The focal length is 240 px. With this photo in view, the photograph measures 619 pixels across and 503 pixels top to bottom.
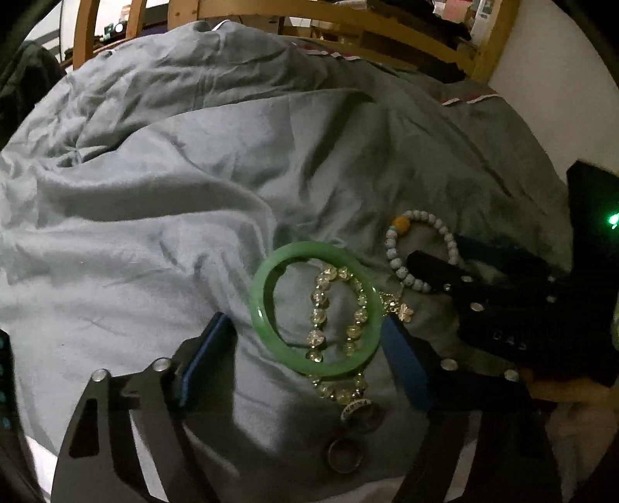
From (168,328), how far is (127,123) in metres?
0.189

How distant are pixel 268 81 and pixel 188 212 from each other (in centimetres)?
17.8

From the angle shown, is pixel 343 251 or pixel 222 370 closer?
pixel 222 370

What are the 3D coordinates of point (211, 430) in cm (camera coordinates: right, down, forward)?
(-4.2, 7.5, 7.7)

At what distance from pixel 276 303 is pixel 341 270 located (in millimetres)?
40

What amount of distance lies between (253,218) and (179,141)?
87 mm

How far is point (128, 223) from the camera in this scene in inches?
4.66

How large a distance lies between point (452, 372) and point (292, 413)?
0.231ft

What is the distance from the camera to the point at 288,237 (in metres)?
0.133

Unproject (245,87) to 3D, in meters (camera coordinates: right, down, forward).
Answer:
(-0.062, -0.170, 0.187)

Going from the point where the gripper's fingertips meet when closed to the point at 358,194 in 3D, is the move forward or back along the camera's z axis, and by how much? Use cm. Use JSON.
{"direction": "forward", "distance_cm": 3.1}

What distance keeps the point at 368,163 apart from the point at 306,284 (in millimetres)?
121

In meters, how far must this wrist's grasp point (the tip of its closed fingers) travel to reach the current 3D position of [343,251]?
0.044

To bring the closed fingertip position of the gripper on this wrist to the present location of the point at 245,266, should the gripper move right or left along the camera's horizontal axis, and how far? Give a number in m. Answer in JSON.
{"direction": "left", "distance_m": 0.031}

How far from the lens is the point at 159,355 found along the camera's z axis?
0.298 ft

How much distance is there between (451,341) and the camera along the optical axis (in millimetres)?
125

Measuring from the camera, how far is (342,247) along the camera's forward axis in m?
0.137

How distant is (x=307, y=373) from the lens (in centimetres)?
10.0

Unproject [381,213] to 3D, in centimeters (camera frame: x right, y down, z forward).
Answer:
(5.3, -3.1, 16.3)

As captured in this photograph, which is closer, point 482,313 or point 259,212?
point 482,313

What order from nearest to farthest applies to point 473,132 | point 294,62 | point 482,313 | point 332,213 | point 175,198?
1. point 482,313
2. point 175,198
3. point 332,213
4. point 294,62
5. point 473,132

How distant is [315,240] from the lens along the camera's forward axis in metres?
0.139

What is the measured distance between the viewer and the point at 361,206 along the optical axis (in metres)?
0.156

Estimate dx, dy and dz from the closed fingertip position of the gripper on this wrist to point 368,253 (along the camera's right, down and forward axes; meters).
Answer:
(0.037, -0.037, 0.011)

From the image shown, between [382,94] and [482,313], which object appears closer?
[482,313]

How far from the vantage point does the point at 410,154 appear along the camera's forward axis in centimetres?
20.5

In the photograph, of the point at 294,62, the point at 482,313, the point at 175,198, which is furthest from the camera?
the point at 294,62
